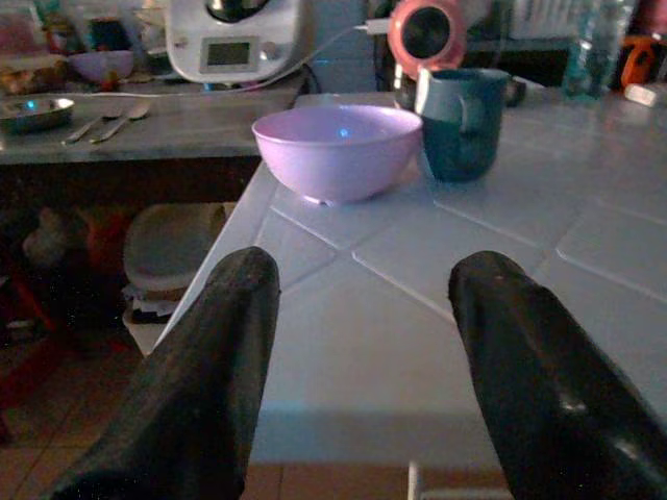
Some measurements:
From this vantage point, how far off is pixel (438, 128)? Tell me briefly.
The camera is separated from pixel (438, 128) by 36.9 centimetres.
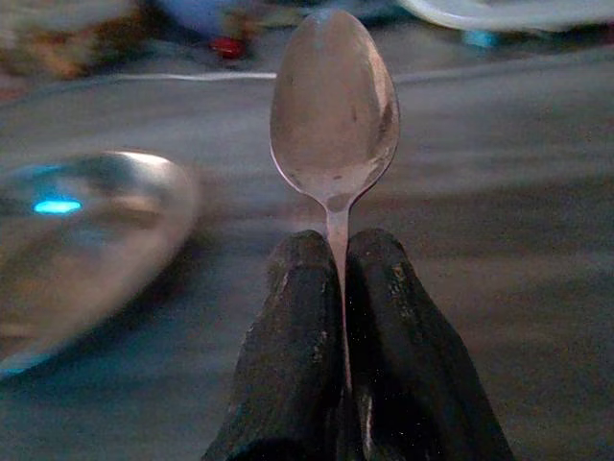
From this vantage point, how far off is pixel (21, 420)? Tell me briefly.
The camera is separated from pixel (21, 420) by 12.8 centimetres.
